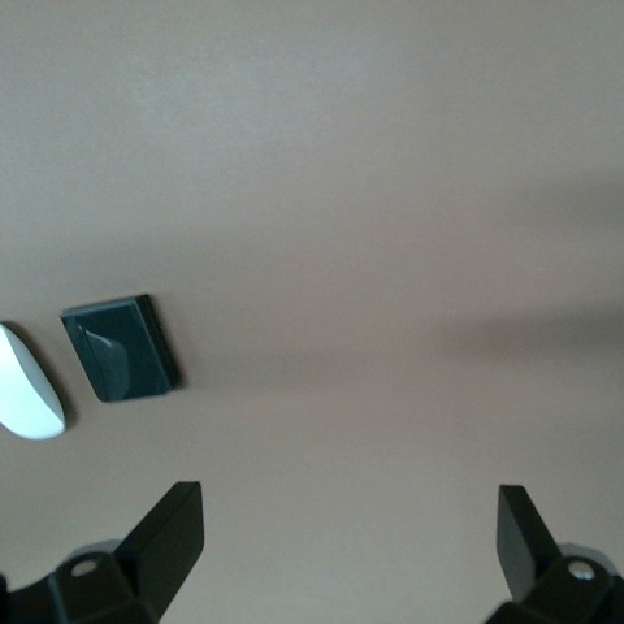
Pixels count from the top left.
- Looking down the gripper's axis, how far ahead of the tips is the white mouse at (x=8, y=377)? Roughly is fine. Reply in plain English.
- Still 0.26 metres.
- Which side would I find the white mouse at (x=8, y=377) on relative to my fingers, left or right? Reply in plain English.
- Confirmed: left.
